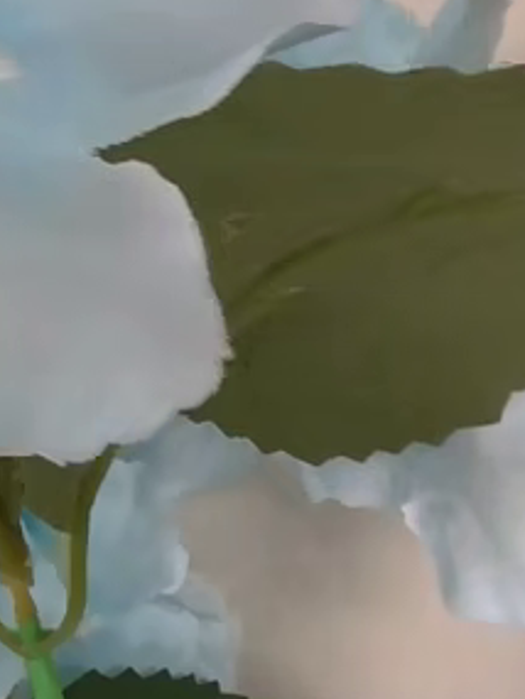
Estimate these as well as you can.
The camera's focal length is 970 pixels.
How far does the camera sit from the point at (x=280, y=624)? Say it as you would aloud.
Nineteen centimetres.
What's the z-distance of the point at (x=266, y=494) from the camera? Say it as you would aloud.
Nineteen centimetres.
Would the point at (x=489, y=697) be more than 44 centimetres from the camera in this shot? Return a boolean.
False
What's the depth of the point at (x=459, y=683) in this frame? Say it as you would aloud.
Nineteen centimetres.
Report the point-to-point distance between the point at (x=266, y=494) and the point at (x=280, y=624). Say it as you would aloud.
Three centimetres.
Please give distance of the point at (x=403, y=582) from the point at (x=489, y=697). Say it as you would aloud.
Three centimetres.
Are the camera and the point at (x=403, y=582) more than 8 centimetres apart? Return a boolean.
True
